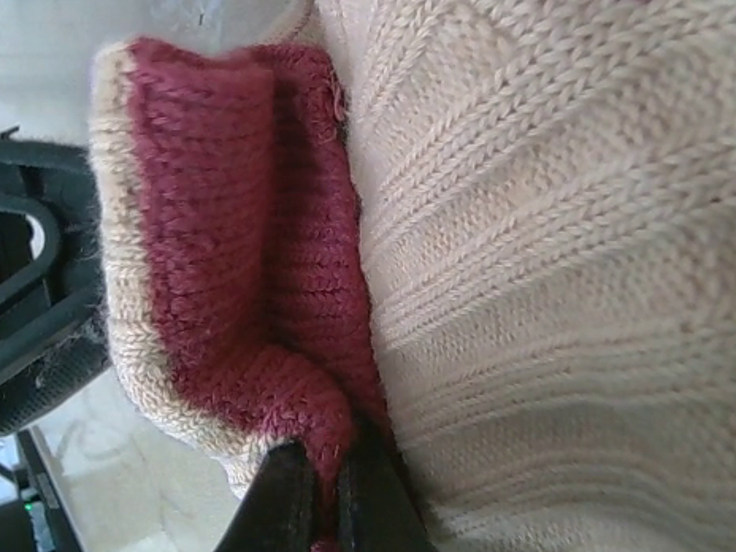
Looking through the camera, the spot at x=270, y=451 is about 81 mm away.
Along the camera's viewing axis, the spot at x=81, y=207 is 77 mm out.
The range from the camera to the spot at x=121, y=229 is 66 mm.
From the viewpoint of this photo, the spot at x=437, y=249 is 71 mm away.
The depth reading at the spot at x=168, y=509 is 217 mm.
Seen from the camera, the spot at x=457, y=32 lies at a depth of 60 mm.
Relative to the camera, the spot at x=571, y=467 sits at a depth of 68 mm.
